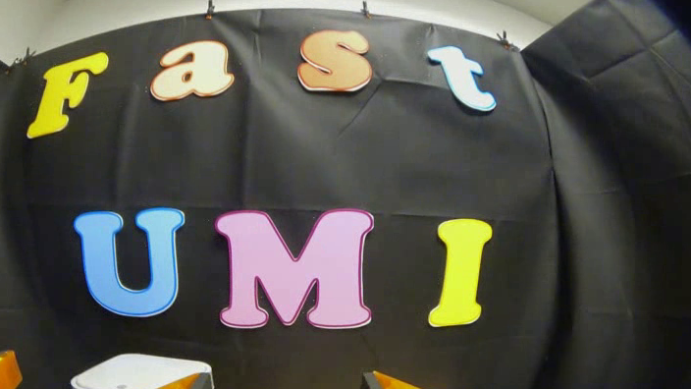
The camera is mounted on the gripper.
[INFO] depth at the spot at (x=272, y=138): 0.724 metres.
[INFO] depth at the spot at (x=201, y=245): 0.644 metres.
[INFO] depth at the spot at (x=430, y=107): 0.818 metres.
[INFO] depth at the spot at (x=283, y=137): 0.728 metres.
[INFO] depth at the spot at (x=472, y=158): 0.807 metres.
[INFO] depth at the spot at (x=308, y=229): 0.686 metres.
